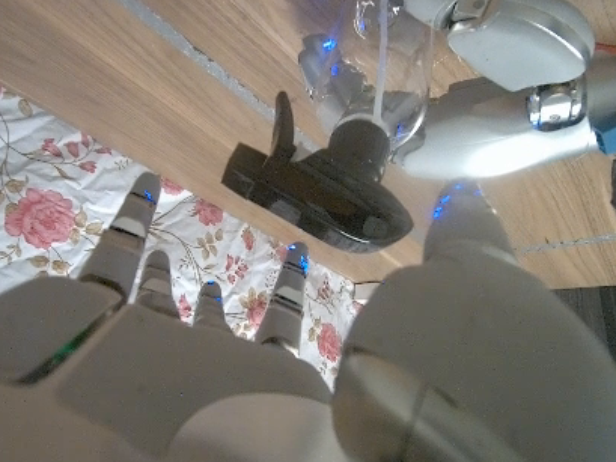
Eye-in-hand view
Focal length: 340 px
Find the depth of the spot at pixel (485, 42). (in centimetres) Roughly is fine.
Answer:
20 cm or so.
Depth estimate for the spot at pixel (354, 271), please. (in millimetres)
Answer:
The camera is 857 mm from the spot at pixel (354, 271).
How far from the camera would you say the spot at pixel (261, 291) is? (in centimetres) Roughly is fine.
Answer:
Roughly 66 cm.
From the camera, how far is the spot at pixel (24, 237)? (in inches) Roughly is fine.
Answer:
The camera is 16 in from the spot at pixel (24, 237).
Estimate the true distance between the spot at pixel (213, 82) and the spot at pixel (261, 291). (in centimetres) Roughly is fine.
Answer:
About 39 cm.
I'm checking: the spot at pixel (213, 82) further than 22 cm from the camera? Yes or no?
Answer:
yes
